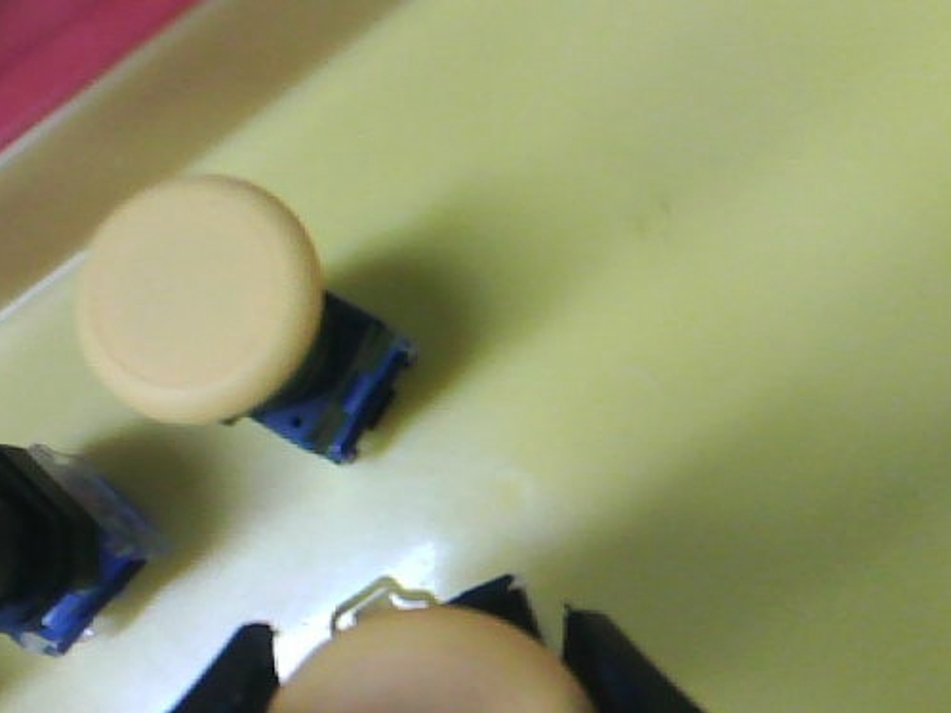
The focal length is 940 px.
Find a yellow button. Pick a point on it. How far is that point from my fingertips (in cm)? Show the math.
Where the fingertips would meet: at (437, 693), depth ~ 11.7 cm
Yellow button: at (201, 275), depth ~ 14.4 cm
Ahead = object depth - fingertip depth = 14.4 - 11.7 = 2.7 cm
Right of the fingertips ~ -3.5 cm
Down from the fingertips ~ -5.6 cm
Distance = sqrt(ahead**2 + right**2 + down**2) = sqrt(2.7**2 + (-3.5)**2 + (-5.6)**2) = 7.1 cm
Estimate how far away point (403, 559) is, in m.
0.21
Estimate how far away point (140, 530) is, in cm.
21.1
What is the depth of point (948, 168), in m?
0.20
